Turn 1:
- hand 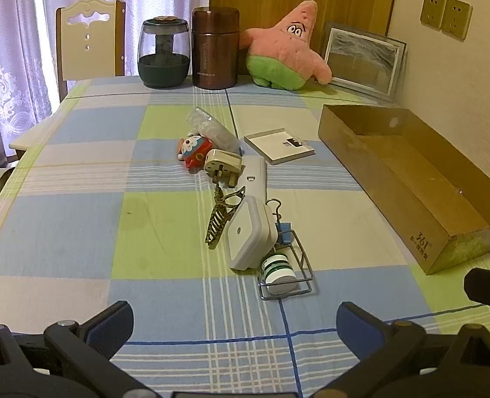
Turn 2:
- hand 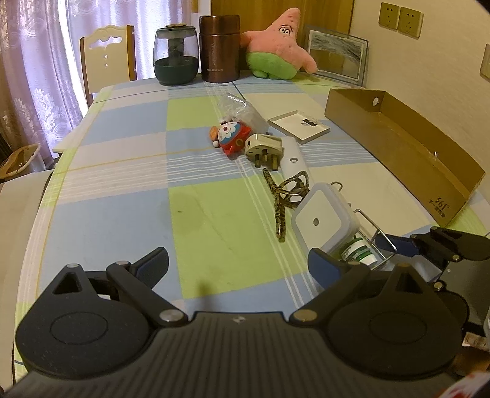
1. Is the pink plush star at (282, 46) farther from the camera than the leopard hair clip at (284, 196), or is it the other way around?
The pink plush star
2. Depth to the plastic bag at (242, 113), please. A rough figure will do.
310 mm
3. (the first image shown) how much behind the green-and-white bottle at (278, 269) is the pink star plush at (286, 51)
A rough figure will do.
366 mm
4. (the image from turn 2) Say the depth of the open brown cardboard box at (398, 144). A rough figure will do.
288 mm
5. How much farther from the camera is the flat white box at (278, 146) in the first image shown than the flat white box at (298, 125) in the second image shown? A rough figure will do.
139 mm
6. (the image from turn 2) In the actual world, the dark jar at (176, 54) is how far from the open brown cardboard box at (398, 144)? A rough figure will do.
538 mm
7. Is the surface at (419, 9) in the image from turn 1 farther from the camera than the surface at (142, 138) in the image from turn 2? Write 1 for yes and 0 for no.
1
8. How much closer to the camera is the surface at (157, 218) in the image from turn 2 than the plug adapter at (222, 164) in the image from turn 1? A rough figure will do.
190 mm
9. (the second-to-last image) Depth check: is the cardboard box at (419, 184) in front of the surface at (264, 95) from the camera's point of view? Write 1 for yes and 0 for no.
1
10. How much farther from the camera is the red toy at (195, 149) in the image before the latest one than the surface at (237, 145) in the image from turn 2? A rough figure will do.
135 mm
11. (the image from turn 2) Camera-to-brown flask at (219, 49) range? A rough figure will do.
498 mm
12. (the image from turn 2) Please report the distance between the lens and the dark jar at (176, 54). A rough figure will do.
494 mm
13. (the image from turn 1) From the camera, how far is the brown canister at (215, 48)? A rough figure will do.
672 mm
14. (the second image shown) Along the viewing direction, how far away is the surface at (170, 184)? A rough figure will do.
284 mm
